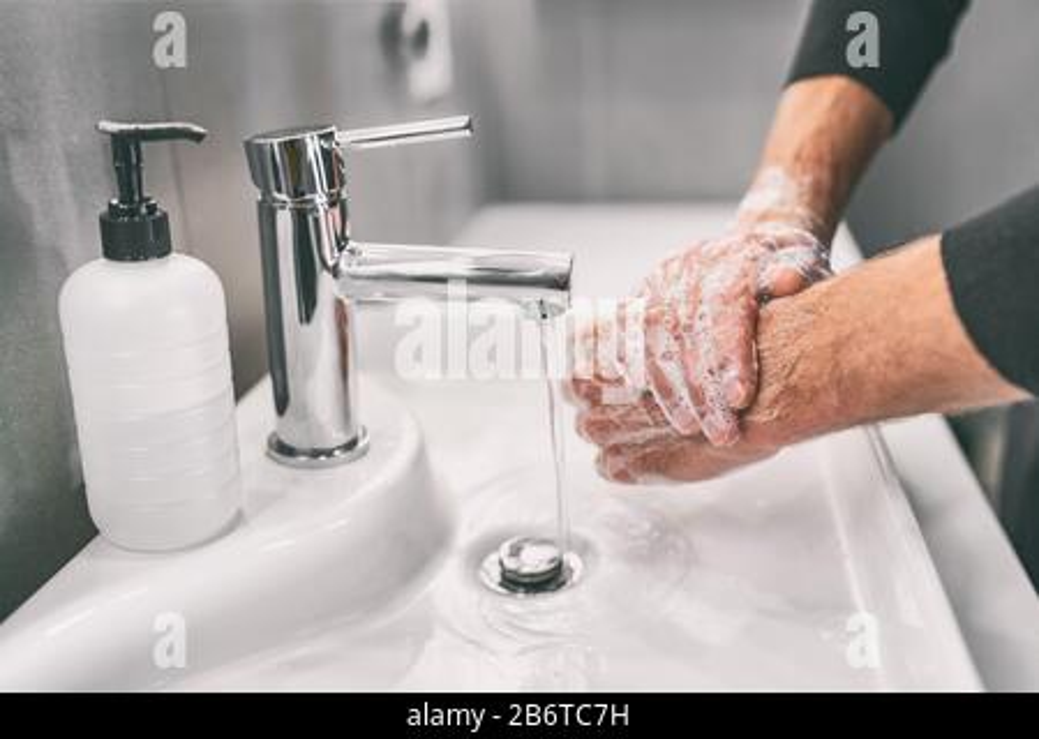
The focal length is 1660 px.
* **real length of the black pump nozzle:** 6cm.
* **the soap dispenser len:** 18cm.
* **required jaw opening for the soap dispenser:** 7cm.
